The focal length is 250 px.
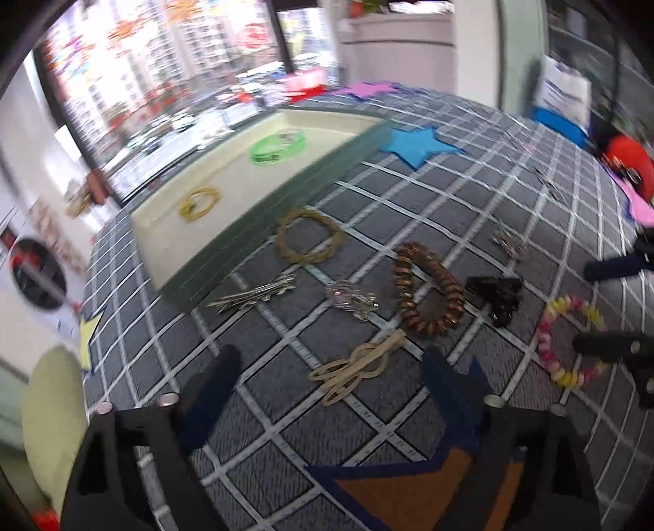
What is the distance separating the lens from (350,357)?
0.131 m

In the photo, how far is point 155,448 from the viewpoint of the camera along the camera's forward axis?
0.043m

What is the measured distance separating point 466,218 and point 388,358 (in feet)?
0.415

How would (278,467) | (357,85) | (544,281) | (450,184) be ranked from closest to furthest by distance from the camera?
(278,467) < (544,281) < (450,184) < (357,85)

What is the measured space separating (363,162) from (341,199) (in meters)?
0.068

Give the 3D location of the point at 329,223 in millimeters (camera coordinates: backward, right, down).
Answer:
(-191, 0, -43)

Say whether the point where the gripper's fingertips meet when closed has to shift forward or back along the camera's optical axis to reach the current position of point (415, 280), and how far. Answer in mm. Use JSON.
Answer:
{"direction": "forward", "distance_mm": 21}

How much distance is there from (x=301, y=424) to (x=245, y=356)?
0.179 ft

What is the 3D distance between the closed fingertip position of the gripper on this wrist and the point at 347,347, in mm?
12

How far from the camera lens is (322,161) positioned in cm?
19.9

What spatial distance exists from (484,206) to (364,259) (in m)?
0.118

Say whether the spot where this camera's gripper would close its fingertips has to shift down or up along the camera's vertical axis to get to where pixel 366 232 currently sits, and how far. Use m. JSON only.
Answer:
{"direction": "up", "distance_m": 0.069}

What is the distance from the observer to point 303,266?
0.175 metres

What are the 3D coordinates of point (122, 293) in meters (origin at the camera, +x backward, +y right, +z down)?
(-0.207, -0.228, 0.016)

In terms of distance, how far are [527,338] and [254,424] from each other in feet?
0.544

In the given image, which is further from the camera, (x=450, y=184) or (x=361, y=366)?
(x=450, y=184)

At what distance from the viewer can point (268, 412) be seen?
4.78 inches

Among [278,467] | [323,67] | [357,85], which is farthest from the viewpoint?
[323,67]

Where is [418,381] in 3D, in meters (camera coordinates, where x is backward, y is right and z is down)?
(-0.117, 0.046, 0.053)

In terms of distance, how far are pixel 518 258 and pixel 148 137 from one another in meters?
2.155

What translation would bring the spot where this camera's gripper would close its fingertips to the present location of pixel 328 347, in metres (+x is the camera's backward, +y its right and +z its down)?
(-0.008, 0.000, 0.004)

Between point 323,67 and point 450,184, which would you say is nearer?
point 450,184

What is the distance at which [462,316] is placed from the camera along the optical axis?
13.2 centimetres

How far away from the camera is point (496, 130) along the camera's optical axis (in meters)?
0.260

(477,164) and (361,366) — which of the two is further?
(477,164)

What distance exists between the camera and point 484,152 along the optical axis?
0.228 metres

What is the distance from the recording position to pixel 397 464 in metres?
0.094
